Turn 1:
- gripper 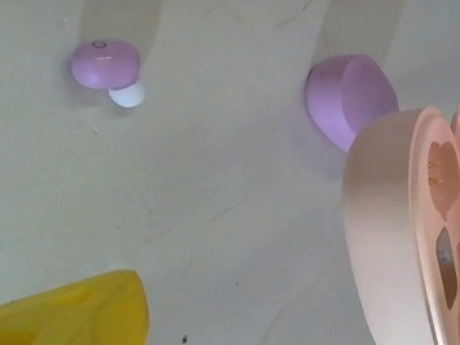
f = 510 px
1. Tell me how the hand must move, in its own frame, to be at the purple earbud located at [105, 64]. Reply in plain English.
2.5 in left, 0.7 in up and 2.9 in forward, relative to the hand.
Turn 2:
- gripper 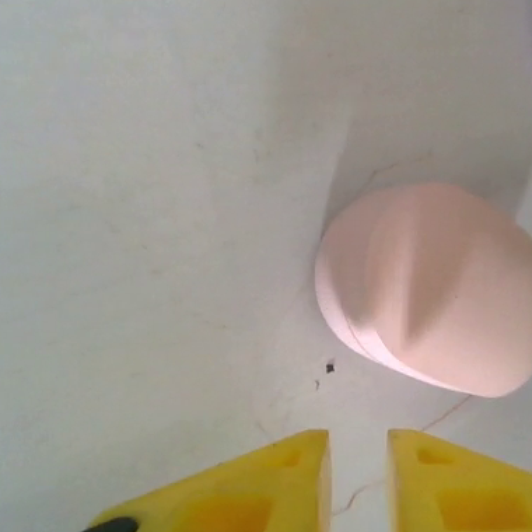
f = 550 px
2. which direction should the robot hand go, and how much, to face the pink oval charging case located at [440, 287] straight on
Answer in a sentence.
Move 0.7 in right and 0.7 in up.
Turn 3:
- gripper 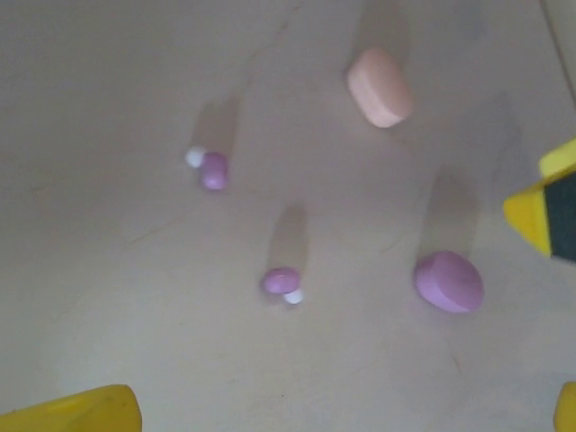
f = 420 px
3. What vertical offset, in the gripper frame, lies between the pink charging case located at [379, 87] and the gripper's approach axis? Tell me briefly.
Looks like 1.9 in up.
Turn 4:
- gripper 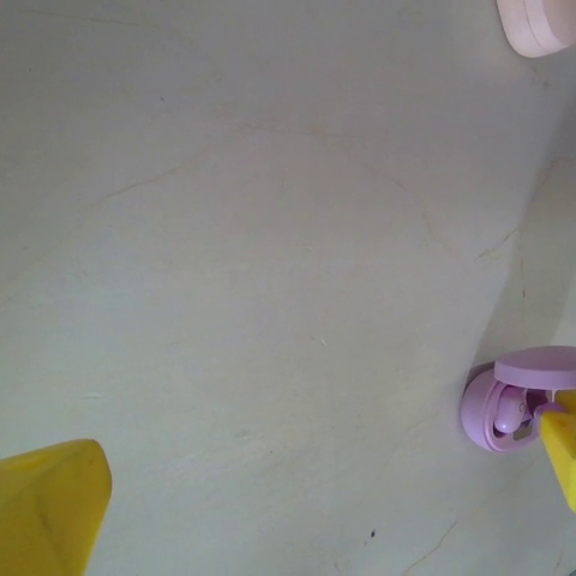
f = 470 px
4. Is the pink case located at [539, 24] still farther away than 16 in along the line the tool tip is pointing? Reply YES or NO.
NO
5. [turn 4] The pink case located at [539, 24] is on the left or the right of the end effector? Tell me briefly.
From what I can see, right.
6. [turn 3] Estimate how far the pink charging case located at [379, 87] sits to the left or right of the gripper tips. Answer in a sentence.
My estimate is 1.1 in right.
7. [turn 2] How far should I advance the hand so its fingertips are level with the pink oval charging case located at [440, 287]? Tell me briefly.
Approx. 1.1 in.
